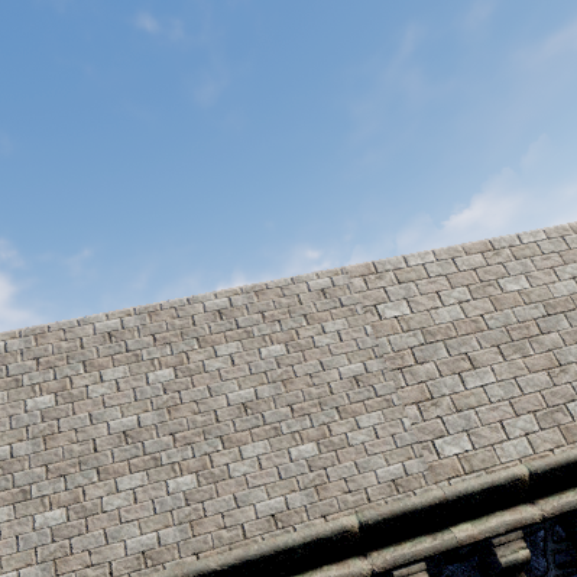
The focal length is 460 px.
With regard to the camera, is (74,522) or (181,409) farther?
(181,409)

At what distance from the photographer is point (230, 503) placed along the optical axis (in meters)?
3.90

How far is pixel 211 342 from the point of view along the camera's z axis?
4614 mm

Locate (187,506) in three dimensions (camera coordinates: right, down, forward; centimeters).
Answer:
(-89, 191, 382)

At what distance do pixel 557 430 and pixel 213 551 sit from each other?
3550 millimetres

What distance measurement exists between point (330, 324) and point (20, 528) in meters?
3.41

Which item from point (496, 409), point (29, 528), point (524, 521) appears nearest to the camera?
point (29, 528)

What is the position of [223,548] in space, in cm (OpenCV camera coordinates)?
(-56, 221, 371)

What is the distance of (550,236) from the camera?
6046 millimetres

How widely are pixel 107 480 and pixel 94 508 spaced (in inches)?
9.4

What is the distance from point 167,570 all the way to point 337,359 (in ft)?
8.13

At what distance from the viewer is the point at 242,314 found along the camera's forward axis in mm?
4825

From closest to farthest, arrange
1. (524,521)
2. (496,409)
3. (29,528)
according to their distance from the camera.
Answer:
(29,528), (524,521), (496,409)

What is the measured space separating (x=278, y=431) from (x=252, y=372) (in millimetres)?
630

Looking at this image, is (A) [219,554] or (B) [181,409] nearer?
(A) [219,554]

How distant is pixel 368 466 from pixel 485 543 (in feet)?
4.34

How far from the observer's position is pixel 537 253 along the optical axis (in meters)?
5.88

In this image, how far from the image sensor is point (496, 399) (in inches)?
190

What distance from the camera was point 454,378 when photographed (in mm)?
4877

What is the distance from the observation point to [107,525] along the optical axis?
364 cm

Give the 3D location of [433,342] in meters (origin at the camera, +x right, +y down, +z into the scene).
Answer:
(1.51, 0.60, 5.04)

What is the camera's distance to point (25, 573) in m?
3.36

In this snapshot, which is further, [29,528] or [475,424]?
[475,424]
